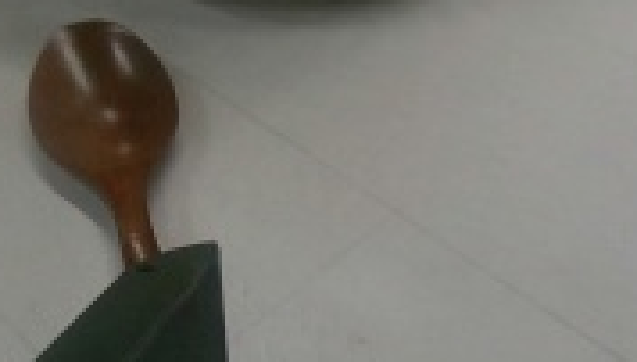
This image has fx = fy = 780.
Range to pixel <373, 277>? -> 19.9 cm
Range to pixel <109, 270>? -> 20.8 cm
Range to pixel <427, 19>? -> 28.4 cm
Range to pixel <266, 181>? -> 22.9 cm
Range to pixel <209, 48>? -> 27.8 cm
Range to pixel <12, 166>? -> 24.0 cm
